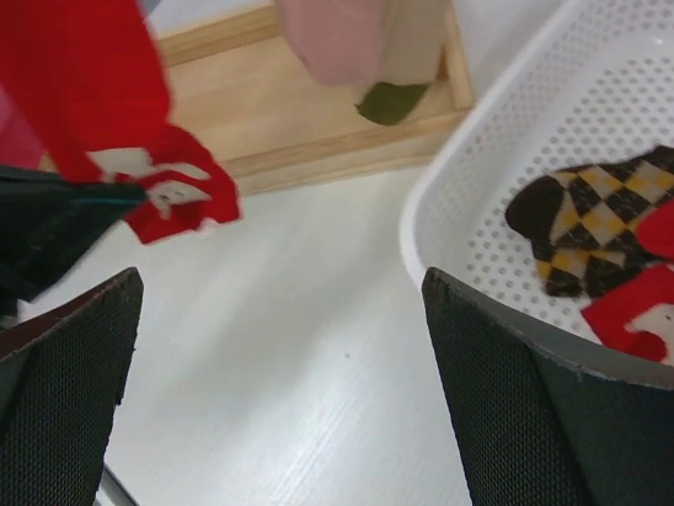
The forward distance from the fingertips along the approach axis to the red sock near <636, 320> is 0.07 m.
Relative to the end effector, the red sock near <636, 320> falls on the right.
